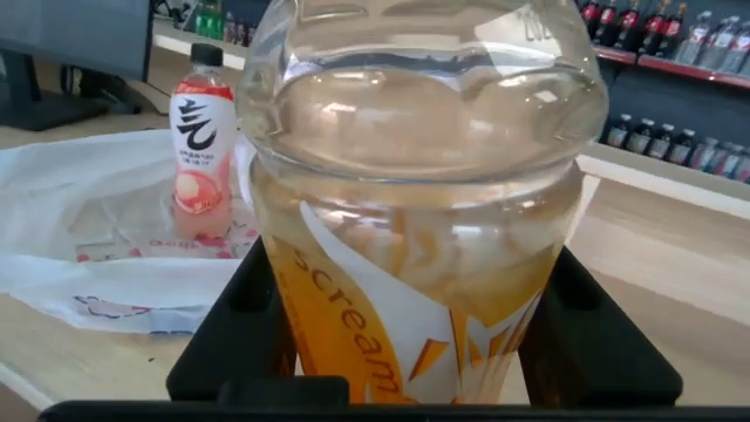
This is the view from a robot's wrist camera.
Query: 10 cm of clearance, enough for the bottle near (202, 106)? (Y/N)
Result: Y.
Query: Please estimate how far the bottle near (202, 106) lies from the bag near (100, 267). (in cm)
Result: 17.4
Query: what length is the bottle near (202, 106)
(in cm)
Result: 20.3
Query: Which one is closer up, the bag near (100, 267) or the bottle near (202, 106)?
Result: bag
